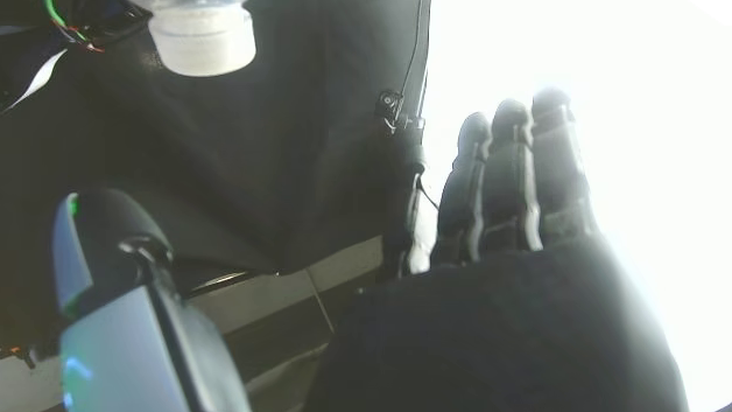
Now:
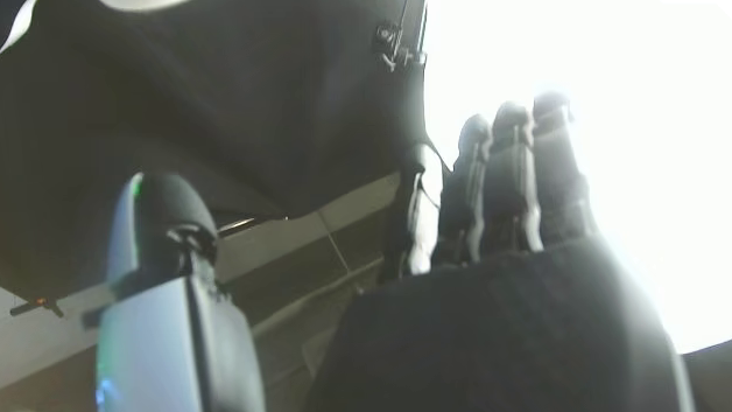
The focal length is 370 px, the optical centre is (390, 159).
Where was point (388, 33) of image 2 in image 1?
[391, 100]
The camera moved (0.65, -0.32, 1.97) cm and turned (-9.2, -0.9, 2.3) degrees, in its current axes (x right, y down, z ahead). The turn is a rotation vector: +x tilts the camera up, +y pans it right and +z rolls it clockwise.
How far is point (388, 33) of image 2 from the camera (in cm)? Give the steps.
Same point in image 1: (391, 100)
Lens distortion: small
With the camera's turn undone = (391, 100) rotated by (9.2, 0.9, -2.3) degrees = (393, 37)
Parallax in x = 393 - 388 = 5 px, too small to triangulate
Depth ≈ 47.0 cm
